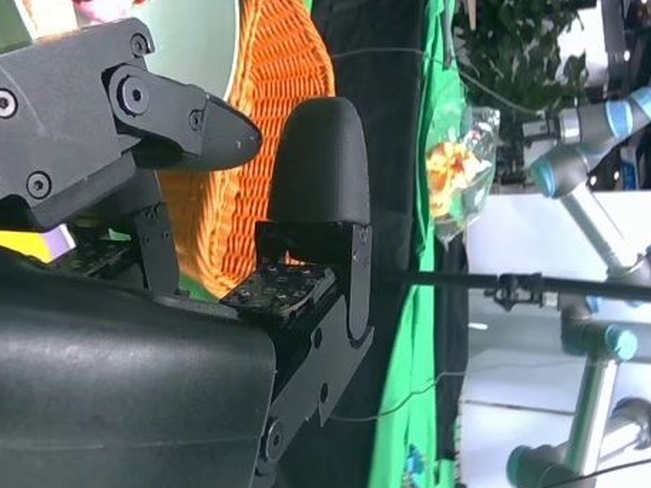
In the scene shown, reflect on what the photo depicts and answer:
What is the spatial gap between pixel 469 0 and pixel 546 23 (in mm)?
1595

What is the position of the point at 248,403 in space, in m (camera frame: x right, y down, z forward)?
(-0.013, 0.027, 0.096)

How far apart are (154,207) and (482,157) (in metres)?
1.002

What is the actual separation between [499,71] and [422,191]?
13.100ft

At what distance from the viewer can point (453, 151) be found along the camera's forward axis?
1068 mm

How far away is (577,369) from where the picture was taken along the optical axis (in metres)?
1.724

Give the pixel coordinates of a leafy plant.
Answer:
(522, 12)

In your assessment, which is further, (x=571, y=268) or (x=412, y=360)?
(x=571, y=268)

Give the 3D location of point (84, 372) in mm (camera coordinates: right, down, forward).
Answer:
(-31, 17, 71)

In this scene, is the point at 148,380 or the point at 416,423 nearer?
the point at 148,380

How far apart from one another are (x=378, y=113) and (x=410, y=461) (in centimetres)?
63.7

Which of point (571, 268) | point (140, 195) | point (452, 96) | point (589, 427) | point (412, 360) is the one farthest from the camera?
point (571, 268)

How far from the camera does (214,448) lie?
0.090m

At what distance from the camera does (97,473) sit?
2.88 inches

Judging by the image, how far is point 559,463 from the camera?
4.494 feet

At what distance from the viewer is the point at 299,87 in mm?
575

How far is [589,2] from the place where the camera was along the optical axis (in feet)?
14.948

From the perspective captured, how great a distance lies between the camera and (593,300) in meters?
1.431
